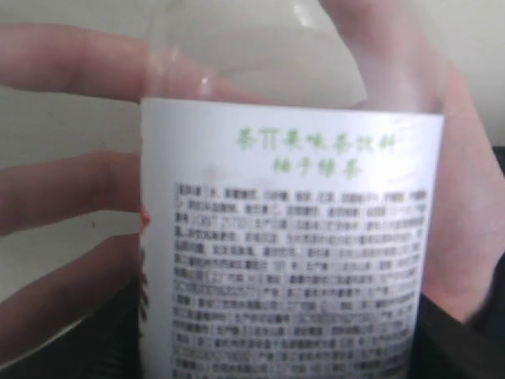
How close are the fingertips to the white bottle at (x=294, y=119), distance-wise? about 71 mm
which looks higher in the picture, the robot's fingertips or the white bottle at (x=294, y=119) the white bottle at (x=294, y=119)
